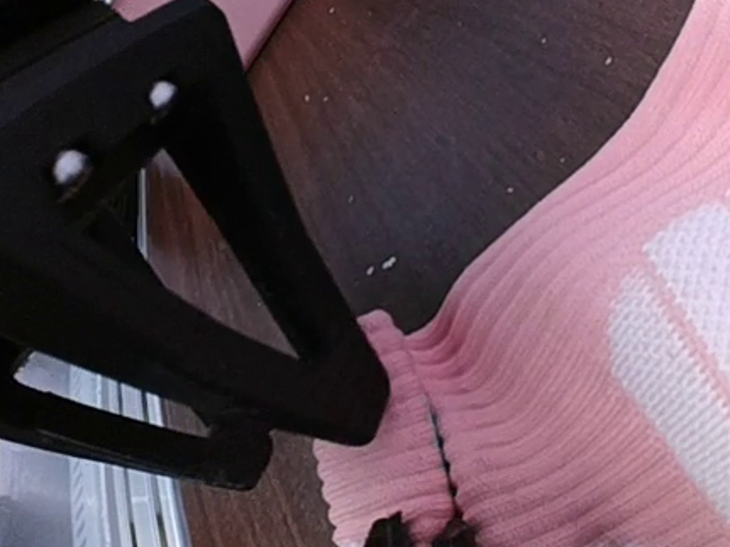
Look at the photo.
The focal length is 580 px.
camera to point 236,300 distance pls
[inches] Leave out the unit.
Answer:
8.1
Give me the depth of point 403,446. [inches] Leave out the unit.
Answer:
4.0
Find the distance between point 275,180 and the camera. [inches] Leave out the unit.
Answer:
3.6
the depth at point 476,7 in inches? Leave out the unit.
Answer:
6.0
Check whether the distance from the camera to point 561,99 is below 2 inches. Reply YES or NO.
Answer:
NO
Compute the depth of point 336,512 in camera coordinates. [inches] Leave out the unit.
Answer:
4.2
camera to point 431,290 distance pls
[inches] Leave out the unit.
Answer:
5.2
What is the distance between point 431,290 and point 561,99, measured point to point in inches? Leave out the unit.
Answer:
2.1
